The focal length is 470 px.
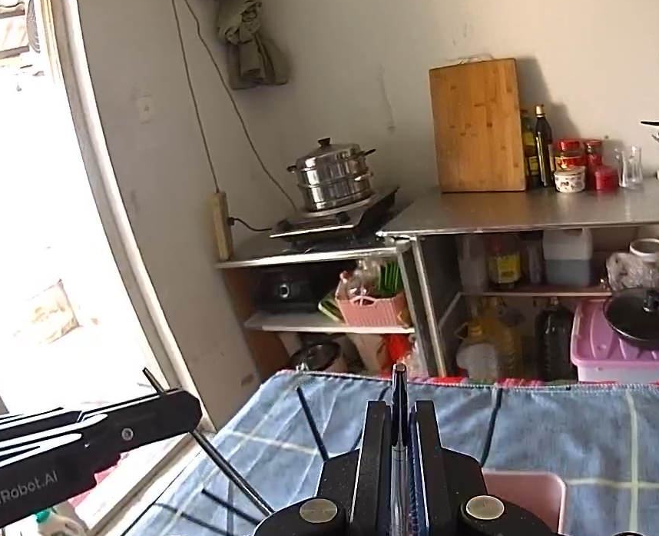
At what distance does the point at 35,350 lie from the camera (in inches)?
135.61

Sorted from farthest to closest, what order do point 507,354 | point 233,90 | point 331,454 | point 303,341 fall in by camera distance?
point 303,341 > point 233,90 > point 507,354 > point 331,454

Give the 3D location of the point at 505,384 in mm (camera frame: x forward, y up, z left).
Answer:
(575, -151, -228)

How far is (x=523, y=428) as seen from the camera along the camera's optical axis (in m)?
0.486

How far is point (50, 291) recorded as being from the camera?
3676 millimetres

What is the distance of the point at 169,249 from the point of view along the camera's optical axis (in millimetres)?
1511

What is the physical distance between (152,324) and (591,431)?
141.6 cm

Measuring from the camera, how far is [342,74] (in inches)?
66.23

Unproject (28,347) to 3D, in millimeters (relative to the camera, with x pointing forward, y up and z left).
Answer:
(3391, -617, 2583)

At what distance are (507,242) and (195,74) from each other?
124.0 cm

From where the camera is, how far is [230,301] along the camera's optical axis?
1723mm

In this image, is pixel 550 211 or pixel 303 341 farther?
pixel 303 341

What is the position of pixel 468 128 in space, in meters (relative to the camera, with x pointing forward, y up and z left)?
(1.479, 0.468, -0.449)

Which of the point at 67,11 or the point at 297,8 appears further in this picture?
the point at 297,8

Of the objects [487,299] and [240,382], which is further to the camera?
[240,382]

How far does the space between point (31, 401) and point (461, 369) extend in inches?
111.92

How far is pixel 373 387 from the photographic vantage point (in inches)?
25.78

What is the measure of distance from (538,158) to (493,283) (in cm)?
45.2

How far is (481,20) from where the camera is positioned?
1.362m

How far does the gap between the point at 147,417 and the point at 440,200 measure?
1426 mm

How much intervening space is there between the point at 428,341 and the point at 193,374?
81.9 centimetres

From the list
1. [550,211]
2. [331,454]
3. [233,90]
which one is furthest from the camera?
[233,90]

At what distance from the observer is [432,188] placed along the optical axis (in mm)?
1680
